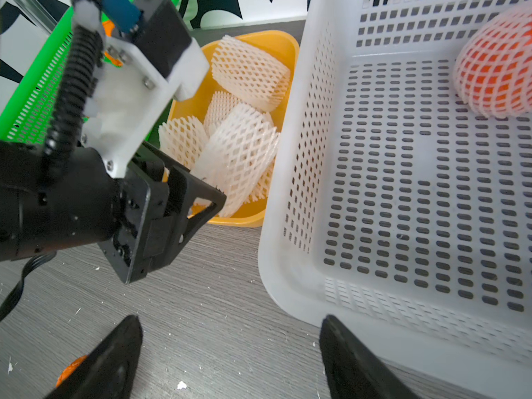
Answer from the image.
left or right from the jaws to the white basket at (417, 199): Right
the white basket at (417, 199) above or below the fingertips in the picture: Above
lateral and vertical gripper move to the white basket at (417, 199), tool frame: Right: 188 mm; down: 25 mm
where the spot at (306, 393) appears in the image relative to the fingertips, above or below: Below
